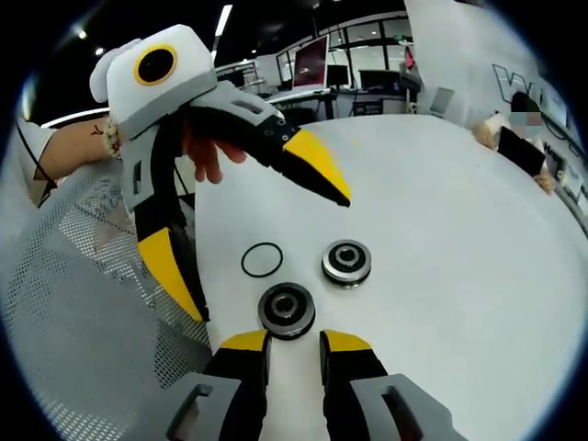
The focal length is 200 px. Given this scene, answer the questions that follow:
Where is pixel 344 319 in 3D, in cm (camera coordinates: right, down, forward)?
(3.8, 6.5, 13.9)

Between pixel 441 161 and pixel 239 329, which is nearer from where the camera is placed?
pixel 239 329

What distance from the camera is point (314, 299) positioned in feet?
0.506

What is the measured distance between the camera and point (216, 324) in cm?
14.7

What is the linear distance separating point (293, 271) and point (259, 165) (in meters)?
0.266

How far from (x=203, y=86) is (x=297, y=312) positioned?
0.173 metres

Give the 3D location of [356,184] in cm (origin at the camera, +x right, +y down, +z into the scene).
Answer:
(8.9, -7.6, 27.1)

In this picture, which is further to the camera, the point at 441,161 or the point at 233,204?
the point at 441,161

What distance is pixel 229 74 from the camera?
7.833 ft

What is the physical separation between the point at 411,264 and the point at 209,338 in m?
0.195

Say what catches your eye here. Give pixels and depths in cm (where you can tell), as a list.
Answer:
- white table (442,230): 18.5 cm
- rubber ring (262,257)
- wheel (287,309): 13.3 cm

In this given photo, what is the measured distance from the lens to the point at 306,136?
4.04 inches

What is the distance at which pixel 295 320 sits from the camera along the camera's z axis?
12.7 centimetres

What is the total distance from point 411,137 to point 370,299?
515 mm

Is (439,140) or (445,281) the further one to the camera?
(439,140)

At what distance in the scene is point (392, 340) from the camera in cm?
11.8

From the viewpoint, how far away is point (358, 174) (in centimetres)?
29.2

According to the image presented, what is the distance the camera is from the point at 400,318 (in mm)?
129
